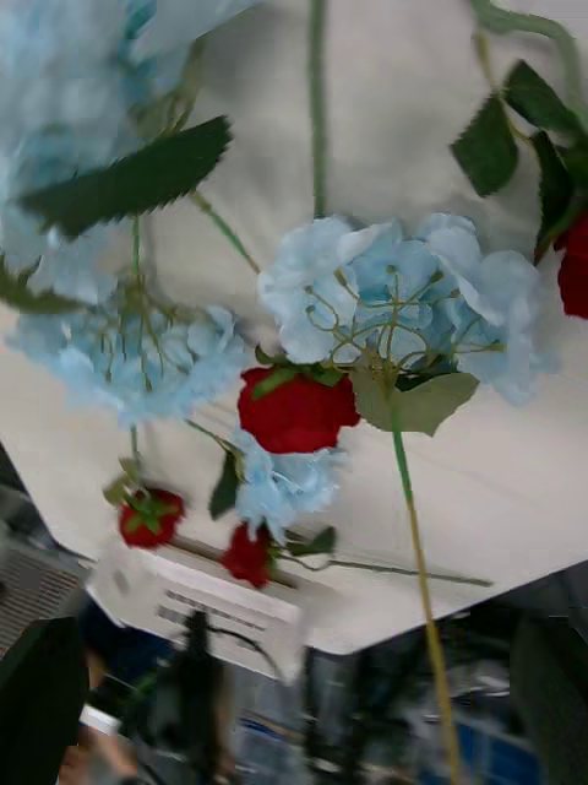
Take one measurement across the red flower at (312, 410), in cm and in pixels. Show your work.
Real span: about 7.9 cm
Edge pixels: (239, 410), (355, 410)
Span in the image = 355 - 239 = 116 px
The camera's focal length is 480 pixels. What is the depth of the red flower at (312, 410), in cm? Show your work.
Distance = focal length * real span / span in the image = 480 * 7.9 / 116 = 32.7 cm
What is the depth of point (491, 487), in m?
0.424
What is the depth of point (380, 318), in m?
0.264
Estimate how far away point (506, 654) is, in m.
2.391
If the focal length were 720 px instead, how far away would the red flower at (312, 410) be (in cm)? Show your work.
Distance = focal length * real span / span in the image = 720 * 7.9 / 116 = 49.0 cm
